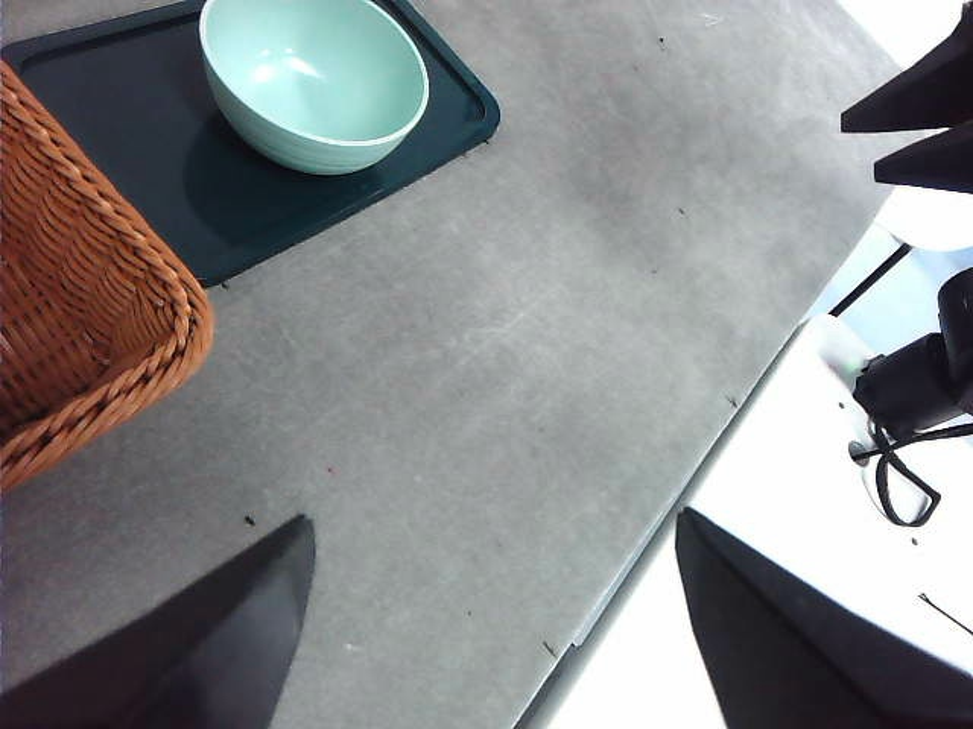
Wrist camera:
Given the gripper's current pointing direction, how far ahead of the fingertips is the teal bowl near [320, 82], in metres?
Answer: 0.361 metres
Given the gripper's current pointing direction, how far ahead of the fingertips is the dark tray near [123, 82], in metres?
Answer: 0.305 metres
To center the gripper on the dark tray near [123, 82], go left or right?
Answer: Left
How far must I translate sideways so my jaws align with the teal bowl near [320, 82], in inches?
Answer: 4.4 inches to the left
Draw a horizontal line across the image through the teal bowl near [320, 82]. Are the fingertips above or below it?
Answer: Below
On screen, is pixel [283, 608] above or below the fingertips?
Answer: Below
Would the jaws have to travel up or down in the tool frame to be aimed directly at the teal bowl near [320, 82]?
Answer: Up
